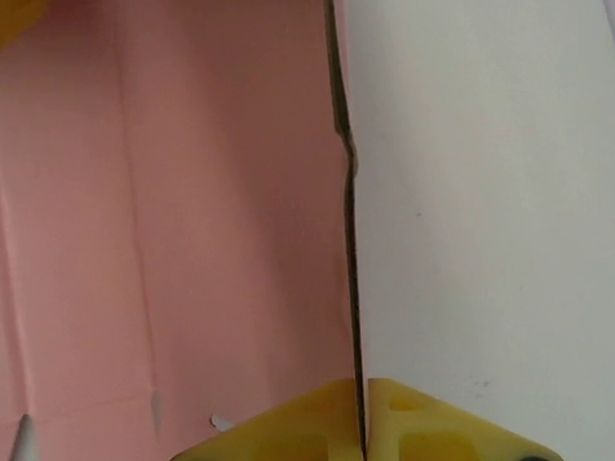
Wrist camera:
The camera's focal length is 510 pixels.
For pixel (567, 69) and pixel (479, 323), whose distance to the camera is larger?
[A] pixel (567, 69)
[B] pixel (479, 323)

A

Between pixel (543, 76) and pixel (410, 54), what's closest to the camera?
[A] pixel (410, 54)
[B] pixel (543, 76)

A

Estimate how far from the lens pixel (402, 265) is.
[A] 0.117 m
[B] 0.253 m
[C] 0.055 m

B

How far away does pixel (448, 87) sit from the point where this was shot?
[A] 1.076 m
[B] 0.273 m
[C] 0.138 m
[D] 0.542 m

B

